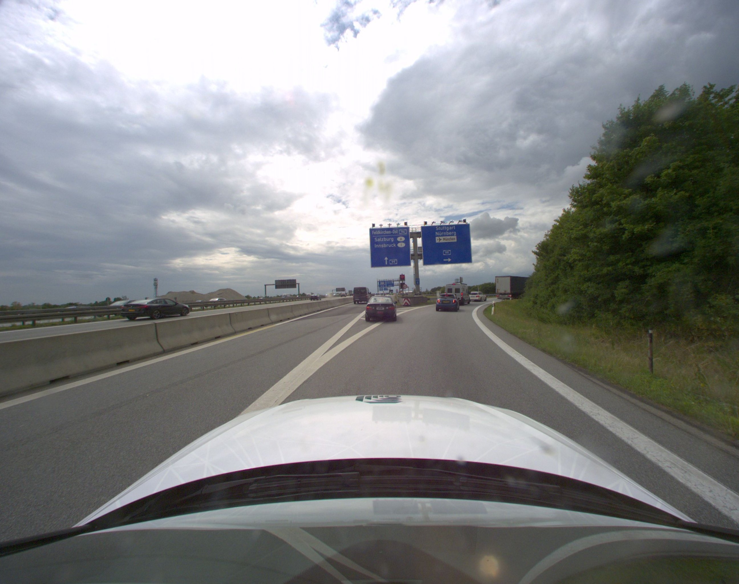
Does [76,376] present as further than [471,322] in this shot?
No

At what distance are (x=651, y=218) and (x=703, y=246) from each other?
2.21 meters

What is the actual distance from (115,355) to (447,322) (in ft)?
40.4

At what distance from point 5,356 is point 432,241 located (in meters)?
38.6

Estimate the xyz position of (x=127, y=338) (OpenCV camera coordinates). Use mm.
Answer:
(-5910, 1140, 6613)

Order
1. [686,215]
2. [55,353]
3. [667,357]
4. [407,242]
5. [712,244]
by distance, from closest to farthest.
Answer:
[55,353] < [667,357] < [712,244] < [686,215] < [407,242]

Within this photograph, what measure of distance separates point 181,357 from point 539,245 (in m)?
20.4

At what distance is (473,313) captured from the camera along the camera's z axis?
67.1ft

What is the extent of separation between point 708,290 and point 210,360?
1367 centimetres

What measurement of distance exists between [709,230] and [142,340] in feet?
50.3

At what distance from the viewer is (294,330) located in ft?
38.2

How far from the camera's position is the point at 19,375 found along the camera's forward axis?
181 inches

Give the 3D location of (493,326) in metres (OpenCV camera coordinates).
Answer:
(5.23, 1.57, 12.15)

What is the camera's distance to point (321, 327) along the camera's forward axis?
41.1 ft

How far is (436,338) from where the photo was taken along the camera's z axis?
9.23 m

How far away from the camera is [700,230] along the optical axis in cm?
829

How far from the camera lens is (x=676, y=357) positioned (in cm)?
691

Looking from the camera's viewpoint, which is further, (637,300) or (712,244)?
(637,300)

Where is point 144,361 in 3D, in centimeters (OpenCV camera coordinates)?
(-547, 166, 657)

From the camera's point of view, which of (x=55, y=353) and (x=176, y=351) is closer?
(x=55, y=353)

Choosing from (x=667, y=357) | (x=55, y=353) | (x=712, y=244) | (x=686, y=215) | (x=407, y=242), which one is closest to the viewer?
(x=55, y=353)

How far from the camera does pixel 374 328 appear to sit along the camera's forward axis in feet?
38.1

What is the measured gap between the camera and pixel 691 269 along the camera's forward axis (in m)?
8.13
